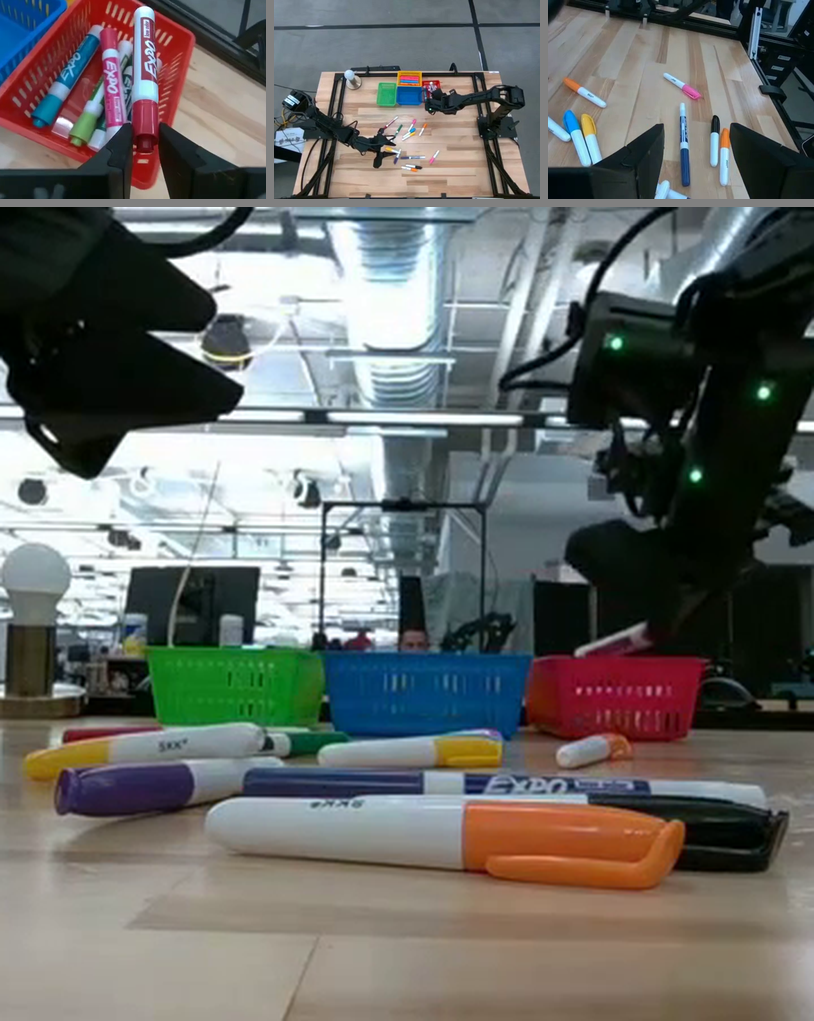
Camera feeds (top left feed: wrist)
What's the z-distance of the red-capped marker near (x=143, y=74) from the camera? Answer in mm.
Approximately 116 millimetres.

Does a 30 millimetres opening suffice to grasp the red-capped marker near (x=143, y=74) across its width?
yes

